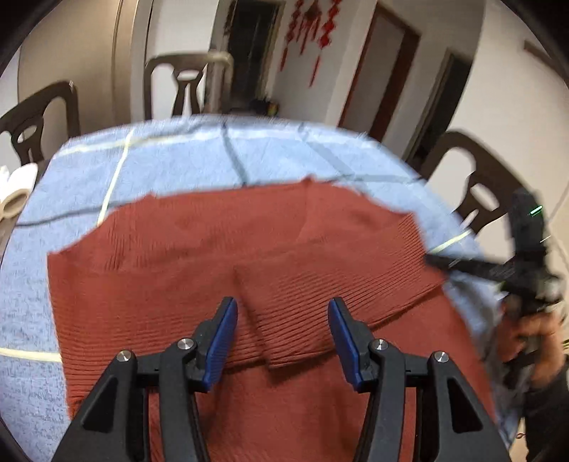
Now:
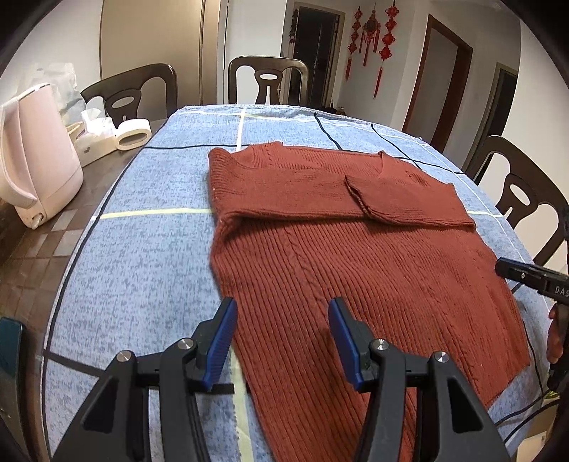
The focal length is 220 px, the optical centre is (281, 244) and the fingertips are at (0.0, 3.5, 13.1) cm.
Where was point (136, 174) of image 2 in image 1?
[5, 280]
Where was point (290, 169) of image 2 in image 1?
[150, 267]
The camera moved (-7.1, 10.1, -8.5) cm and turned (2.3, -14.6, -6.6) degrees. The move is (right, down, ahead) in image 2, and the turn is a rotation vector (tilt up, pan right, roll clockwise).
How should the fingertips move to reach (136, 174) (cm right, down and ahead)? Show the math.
Same point in image 1: (5, 280)
Lens distortion: too large to triangulate
Depth by eye ~ 23.1 cm
Right of the camera ~ -19.0 cm
Down from the camera ~ -9.1 cm
Offset = (right, down, depth) - fingertips = (-19.0, -9.1, 23.1) - (0.0, 3.5, 13.1) = (-19.0, -12.6, 10.0) cm
Between the fingers? no
